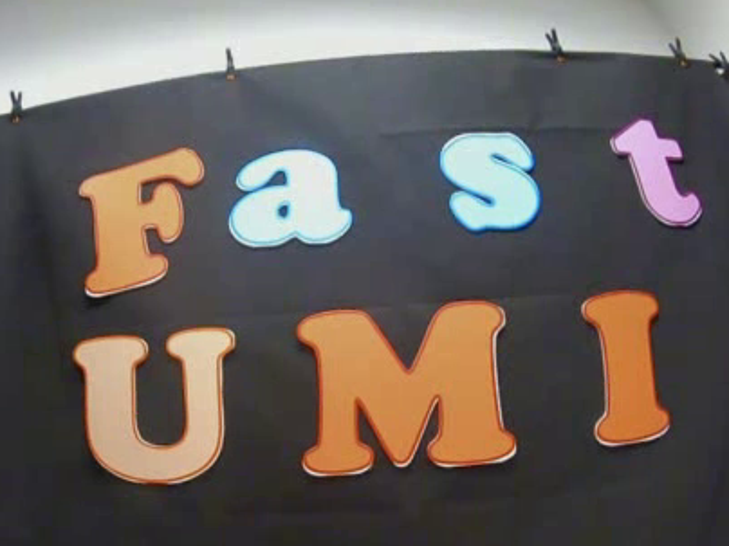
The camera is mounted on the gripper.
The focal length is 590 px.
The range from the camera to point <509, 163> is 1148 millimeters.
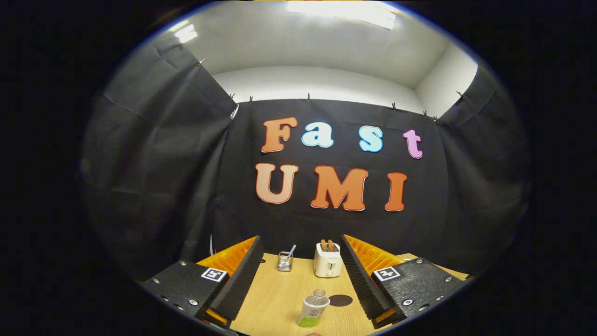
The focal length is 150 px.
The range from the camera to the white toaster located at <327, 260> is 501 millimeters.
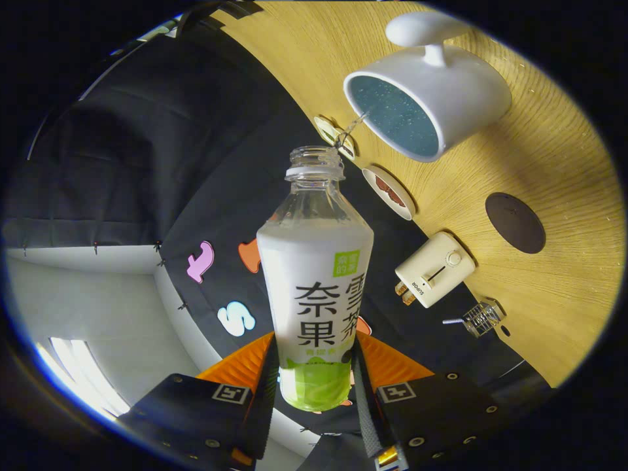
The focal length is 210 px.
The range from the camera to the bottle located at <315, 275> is 86 millimeters.
